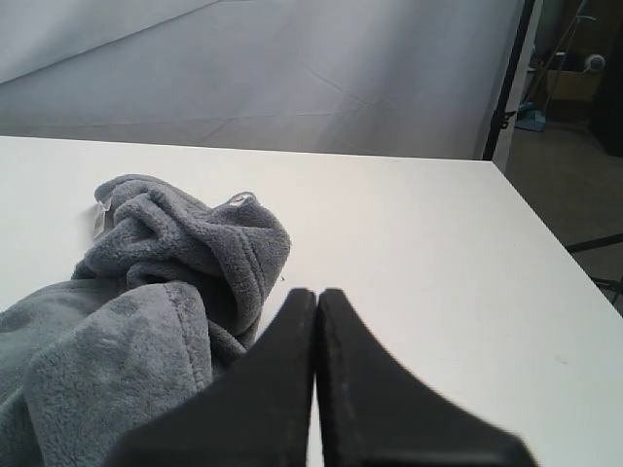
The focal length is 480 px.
Q: What's the camera depth reading for point (385,85) (millimetres)? No need to be exact.
A: 774 millimetres or so.
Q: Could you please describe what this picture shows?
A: A crumpled grey cloth lies on the left of a white tabletop, with a dark gripper reaching in from the bottom and a pale grey sheet-like backdrop behind the table.
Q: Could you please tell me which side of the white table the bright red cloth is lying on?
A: The cloth is actually grey rather than bright red, and it lies on the left side of the table.
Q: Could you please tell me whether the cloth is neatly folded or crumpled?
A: Crumpled
Q: Is the towel seen at (147,293) more than 300 millimetres from where the picture was taken?
A: No.
Q: Is the dark stand pole seen at (510,78) in excess of 400 millimetres from the lens?
A: Yes.
Q: what is distance of point (100,118) to the camera
[millimetres] No need to be exact.
A: Point (100,118) sits about 775 millimetres away.
